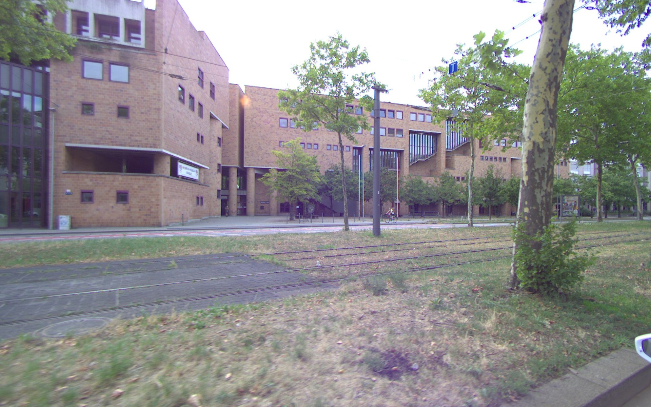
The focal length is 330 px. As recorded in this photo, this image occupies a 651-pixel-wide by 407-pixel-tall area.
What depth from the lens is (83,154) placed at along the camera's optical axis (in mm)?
27882

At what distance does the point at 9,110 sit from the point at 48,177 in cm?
505

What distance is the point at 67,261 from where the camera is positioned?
8.77m

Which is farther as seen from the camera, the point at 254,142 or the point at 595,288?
the point at 254,142

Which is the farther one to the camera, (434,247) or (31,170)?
(31,170)

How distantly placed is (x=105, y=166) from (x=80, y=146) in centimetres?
457

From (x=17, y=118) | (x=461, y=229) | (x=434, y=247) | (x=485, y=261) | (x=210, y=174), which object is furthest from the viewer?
(x=210, y=174)

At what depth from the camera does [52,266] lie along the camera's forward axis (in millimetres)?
7993

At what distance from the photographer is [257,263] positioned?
27.2ft

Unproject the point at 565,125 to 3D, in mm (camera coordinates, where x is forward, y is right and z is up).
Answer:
(32566, 23112, 7533)

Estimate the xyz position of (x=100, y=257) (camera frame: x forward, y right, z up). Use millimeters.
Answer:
(9297, -6348, -1378)

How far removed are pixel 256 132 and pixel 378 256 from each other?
4867cm

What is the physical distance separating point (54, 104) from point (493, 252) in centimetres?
3126

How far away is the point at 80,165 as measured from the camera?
2764cm

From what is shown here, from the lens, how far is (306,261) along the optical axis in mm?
8923

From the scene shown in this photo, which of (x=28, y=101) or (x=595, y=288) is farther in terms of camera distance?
(x=28, y=101)

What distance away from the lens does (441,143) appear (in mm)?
66516

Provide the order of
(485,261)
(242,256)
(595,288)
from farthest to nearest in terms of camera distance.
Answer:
(242,256), (485,261), (595,288)

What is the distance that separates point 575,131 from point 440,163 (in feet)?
109

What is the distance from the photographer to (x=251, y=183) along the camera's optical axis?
5473 cm

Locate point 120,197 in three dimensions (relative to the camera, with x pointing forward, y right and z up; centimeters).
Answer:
(2691, -1669, 62)

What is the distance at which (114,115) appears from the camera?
1050 inches

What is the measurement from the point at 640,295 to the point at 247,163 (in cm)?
5333
